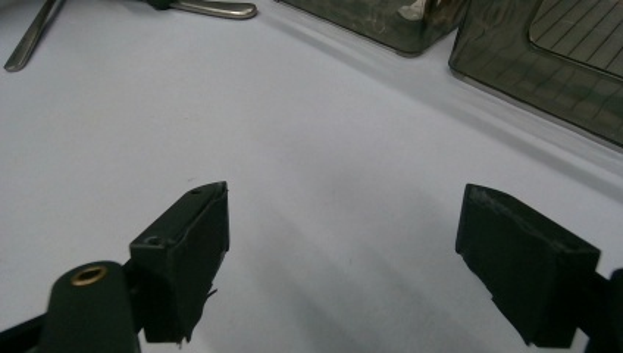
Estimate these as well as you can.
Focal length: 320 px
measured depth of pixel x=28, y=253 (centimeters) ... 14.5
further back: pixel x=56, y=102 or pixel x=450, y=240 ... pixel x=56, y=102
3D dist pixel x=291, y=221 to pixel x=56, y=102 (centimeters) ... 19.0
